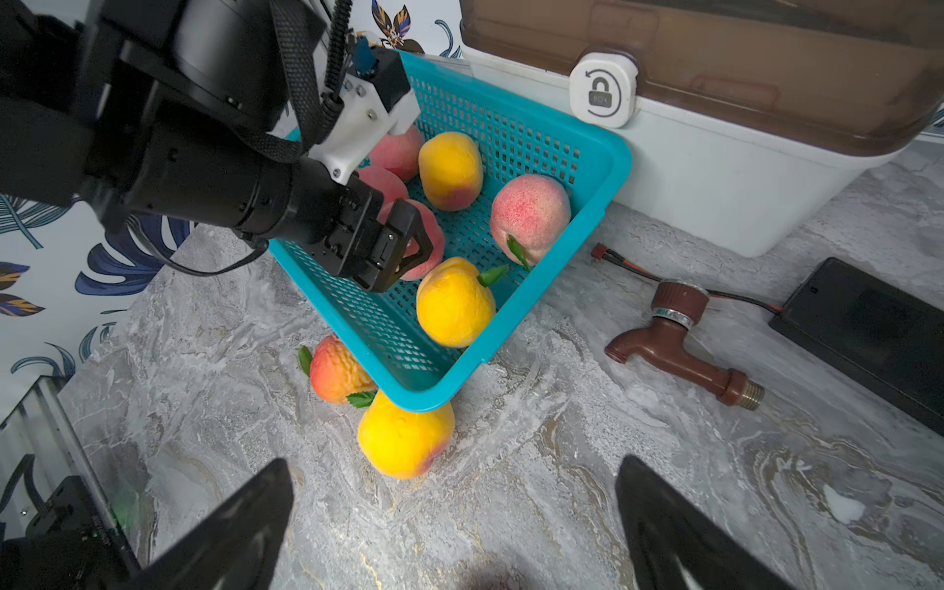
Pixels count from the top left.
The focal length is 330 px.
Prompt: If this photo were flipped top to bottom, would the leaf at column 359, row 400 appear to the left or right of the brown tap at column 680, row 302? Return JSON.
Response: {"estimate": "left"}

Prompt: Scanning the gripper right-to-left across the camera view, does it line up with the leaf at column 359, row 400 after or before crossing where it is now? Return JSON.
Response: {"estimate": "after"}

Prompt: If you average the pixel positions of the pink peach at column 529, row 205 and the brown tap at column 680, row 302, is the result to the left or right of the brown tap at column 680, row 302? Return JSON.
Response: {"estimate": "left"}

